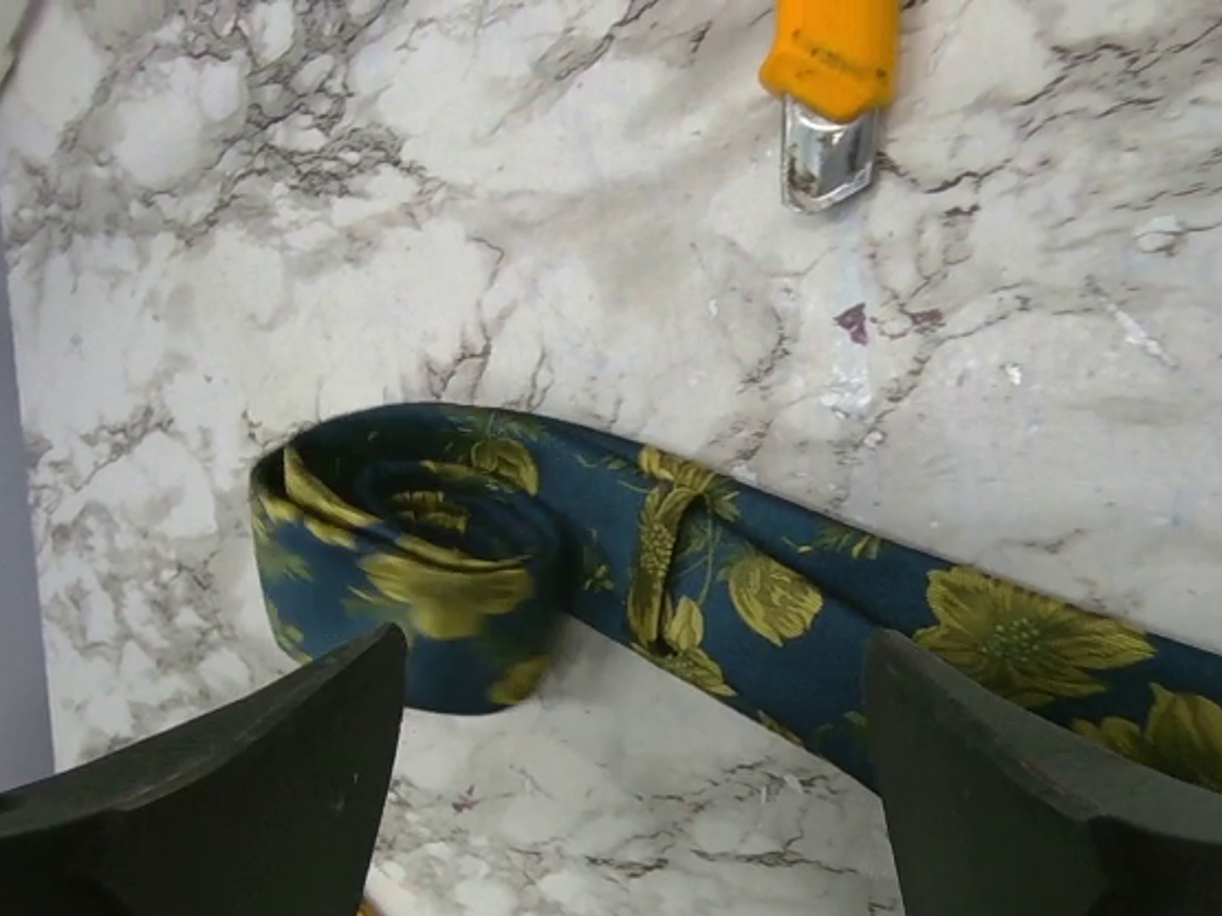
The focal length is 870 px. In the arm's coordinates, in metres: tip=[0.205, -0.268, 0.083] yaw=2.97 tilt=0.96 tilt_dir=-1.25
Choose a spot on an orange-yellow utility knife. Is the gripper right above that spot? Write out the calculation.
Orange-yellow utility knife: pixel (833, 56)
Spot straight below the gripper: (789, 606)
Offset right in the picture ≈ 0.014 m
Offset up in the picture ≈ 0.115 m
Picture right, in the arm's axes = (cos(yaw), sin(yaw)) = (cos(2.97), sin(2.97)) = (-0.985, 0.171)
Picture up, in the arm's axes = (-sin(yaw), cos(yaw)) = (-0.171, -0.985)
Move = offset right × picture right + offset up × picture up = 0.014 × (-0.985, 0.171) + 0.115 × (-0.171, -0.985) = (-0.033, -0.111) m
Target = tip + move = (0.205, -0.268) + (-0.033, -0.111) = (0.172, -0.379) m
Distance to move = √((-0.033)² + (-0.111)²) = 0.116 m
Lined up (within 0.02 m)? 0.116 ≥ 0.02, so no
